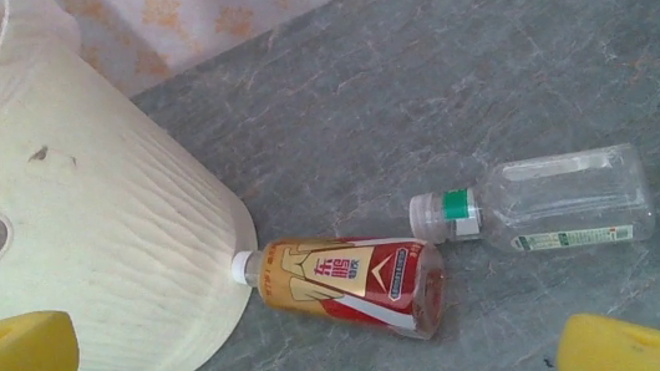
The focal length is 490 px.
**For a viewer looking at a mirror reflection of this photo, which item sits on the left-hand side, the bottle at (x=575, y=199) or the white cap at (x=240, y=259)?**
The bottle

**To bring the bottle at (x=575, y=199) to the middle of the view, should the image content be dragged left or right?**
Left

